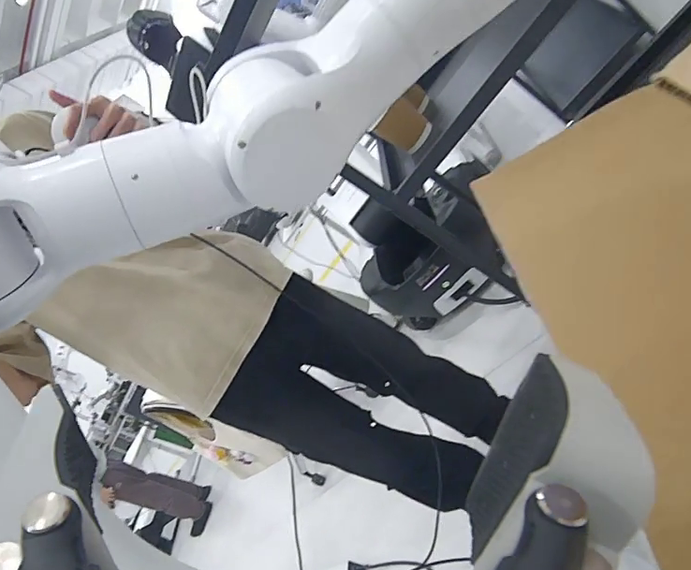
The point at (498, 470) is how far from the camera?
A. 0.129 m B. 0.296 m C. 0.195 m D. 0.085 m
D. 0.085 m
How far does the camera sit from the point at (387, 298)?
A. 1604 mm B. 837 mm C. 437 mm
A. 1604 mm
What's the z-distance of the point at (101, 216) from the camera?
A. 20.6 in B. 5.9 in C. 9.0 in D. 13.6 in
D. 13.6 in
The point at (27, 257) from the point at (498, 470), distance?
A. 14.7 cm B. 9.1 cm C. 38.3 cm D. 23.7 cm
C. 38.3 cm
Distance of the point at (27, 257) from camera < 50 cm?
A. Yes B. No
A. Yes
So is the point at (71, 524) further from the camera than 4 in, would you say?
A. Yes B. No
B. No
